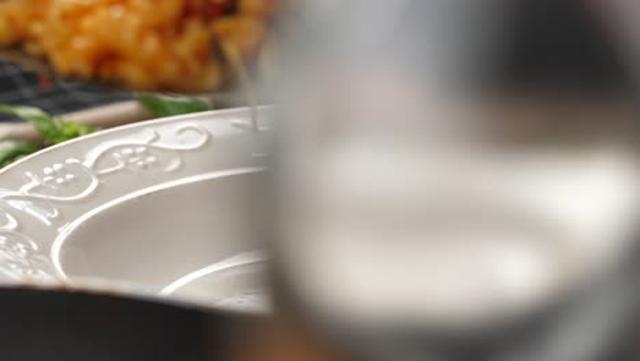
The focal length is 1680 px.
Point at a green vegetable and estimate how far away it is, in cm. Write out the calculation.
Pixel: (172, 104)
Edge pixels: (140, 103), (212, 107)
Span in the image = √((212 − 140)² + (107 − 103)²) = 72 px
True span ≈ 4.5 cm
Distance = focal length × true span ÷ span in the image = 1680 × 4.5 ÷ 72 = 105.0 cm
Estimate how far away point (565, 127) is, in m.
0.562
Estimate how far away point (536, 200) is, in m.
0.565
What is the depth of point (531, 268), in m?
0.569
